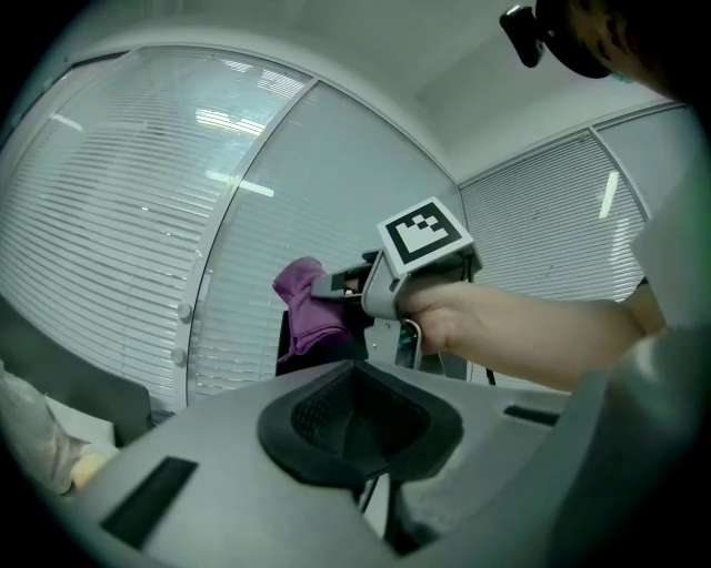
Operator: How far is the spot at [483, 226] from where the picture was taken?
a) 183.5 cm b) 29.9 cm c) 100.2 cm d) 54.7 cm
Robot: c
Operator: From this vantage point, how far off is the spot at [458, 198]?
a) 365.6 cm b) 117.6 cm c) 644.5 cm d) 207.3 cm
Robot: b
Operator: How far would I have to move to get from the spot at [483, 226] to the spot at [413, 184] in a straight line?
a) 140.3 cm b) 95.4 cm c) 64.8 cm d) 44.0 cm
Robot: c
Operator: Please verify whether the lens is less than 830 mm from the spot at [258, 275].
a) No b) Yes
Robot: b
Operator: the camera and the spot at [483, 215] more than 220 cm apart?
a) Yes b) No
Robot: b
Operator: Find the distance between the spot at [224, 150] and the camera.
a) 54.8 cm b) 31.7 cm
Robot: b
